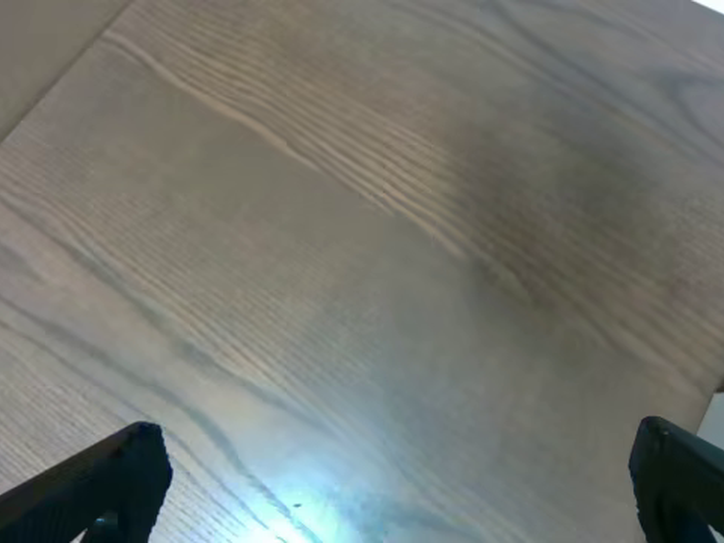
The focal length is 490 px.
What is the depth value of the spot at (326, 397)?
40.3 cm

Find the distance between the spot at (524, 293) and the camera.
40.8 cm

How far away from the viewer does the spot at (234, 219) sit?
45.2 cm

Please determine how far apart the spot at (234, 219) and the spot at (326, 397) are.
18.0 cm

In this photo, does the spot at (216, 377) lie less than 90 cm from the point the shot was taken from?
Yes

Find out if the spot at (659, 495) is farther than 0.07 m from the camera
Yes

